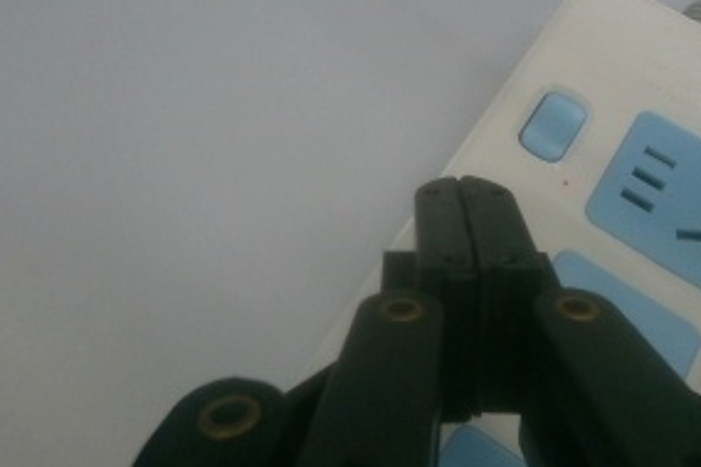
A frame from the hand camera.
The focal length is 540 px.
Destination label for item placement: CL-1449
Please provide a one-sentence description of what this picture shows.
A dark robotic gripper with its jaws closed is positioned in front of a white power strip with blue panels, which lies on a plain grey surface.
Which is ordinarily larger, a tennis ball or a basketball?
A basketball is ordinarily larger than a tennis ball.
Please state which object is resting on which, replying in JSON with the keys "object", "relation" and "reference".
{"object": "power strip", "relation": "on", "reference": "grey surface"}
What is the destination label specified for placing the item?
CL-1449
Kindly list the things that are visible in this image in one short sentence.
The visible items are a black gripper, a white power strip with a blue switch and blue socket panels, and a grey surface.
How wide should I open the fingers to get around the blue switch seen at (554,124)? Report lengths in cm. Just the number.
1.1
